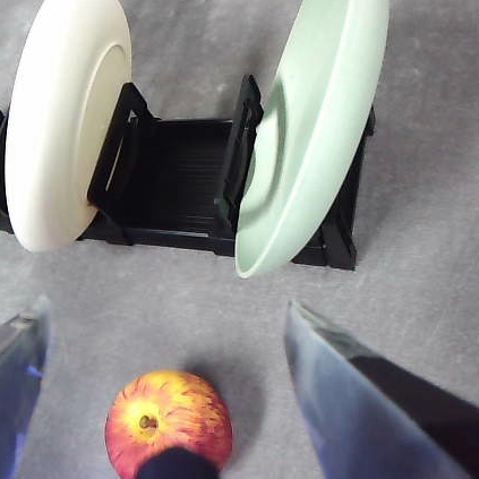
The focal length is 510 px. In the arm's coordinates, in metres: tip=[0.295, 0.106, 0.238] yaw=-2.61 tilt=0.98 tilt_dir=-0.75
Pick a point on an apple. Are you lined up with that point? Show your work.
Apple: at (168, 408)
Where the gripper would land, going straight down: (310, 441)
Gap right in the image: about -0.067 m
Gap up in the image: about 0.012 m
Image right, in the arm's axes = (cos(yaw), sin(yaw)) = (cos(-2.61), sin(-2.61)) = (-0.862, -0.507)
Image up, in the arm's axes = (-sin(yaw), cos(yaw)) = (0.507, -0.862)
Move = gap right * image right + gap up * image up = -0.067 * (-0.862, -0.507) + 0.012 * (0.507, -0.862) = (0.064, 0.024) m
Goal = tip + move = (0.295, 0.106) + (0.064, 0.024) = (0.359, 0.130) m
Length of the move = sqrt(0.064^2 + 0.024^2) = 0.068 m
Lined up (within 0.02 m)? 0.068 >= 0.02, so no
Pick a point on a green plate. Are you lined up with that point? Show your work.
Green plate: at (326, 77)
Where the gripper would land, going straight down: (310, 441)
Gap right in the image: about 0.052 m
Gap up in the image: about 0.112 m
Image right, in the arm's axes = (cos(yaw), sin(yaw)) = (cos(-2.61), sin(-2.61)) = (-0.862, -0.507)
Image up, in the arm's axes = (-sin(yaw), cos(yaw)) = (0.507, -0.862)
Move = gap right * image right + gap up * image up = 0.052 * (-0.862, -0.507) + 0.112 * (0.507, -0.862) = (0.012, -0.123) m
Goal = tip + move = (0.295, 0.106) + (0.012, -0.123) = (0.307, -0.017) m
Length of the move = sqrt(0.012^2 + (-0.123)^2) = 0.124 m
Lined up (within 0.02 m)? 0.124 >= 0.02, so no
